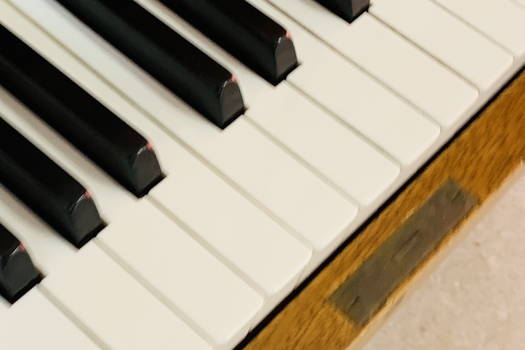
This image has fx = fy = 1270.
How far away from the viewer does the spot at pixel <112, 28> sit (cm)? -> 40.2 centimetres
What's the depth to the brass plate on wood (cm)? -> 38.2 centimetres
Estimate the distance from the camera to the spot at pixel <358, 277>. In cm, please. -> 37.5 centimetres
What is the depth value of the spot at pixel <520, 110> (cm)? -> 41.3 centimetres
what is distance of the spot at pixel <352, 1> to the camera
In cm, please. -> 41.3 centimetres
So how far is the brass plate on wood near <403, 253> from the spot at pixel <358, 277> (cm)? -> 1.8 centimetres
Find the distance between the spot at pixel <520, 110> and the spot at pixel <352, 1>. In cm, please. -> 6.5 centimetres
